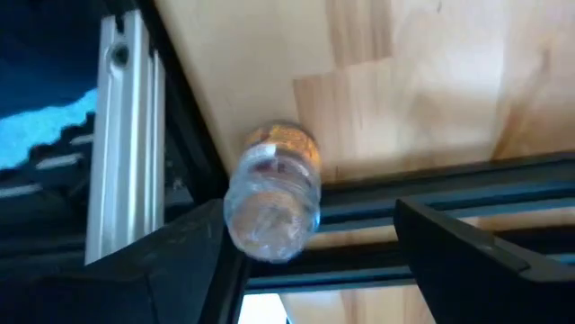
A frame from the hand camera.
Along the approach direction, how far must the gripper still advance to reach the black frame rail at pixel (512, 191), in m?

0.031

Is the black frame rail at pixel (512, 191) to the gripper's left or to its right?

right

